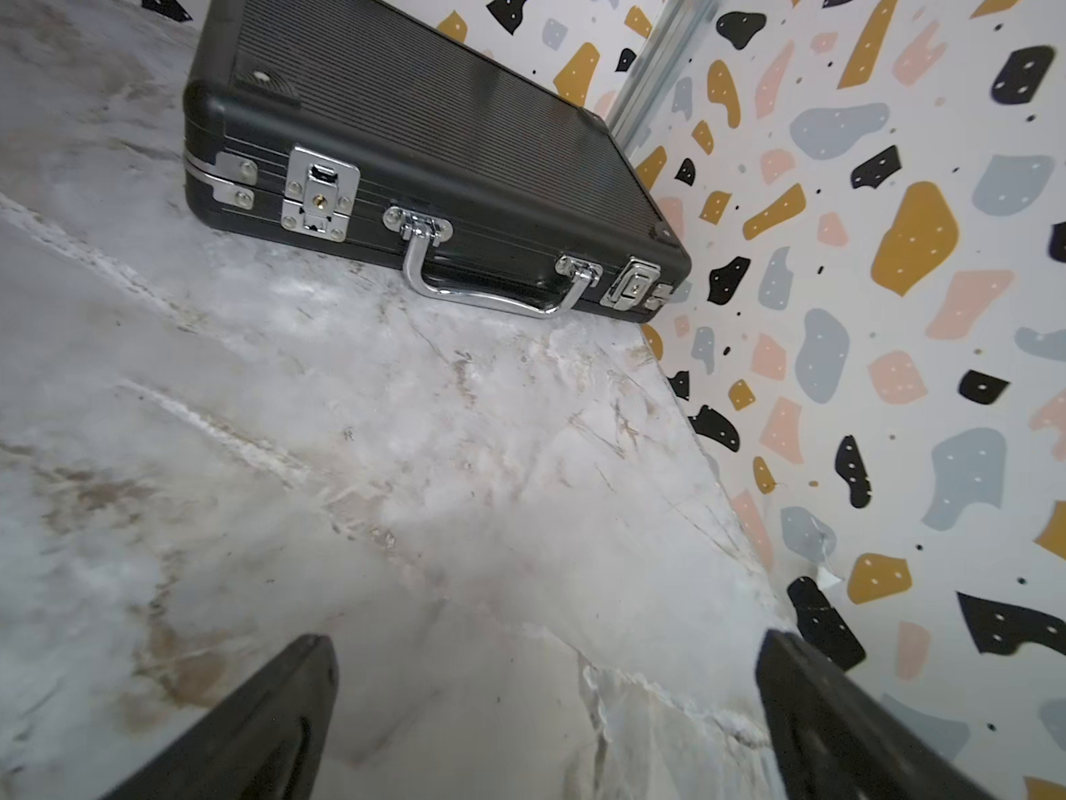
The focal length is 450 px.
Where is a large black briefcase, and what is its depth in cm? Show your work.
Pixel: (430, 145)
Endpoints: (188, 78), (677, 236)
Apparent size = √((677 - 188)² + (236 - 78)²) = 514 px
Physical size ≈ 28.2 cm
Distance from the camera = focal length · physical size / apparent size = 450 · 28.2 / 514 = 24.7 cm
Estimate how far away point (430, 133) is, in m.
0.243
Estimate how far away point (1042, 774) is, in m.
0.225
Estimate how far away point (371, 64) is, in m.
0.255
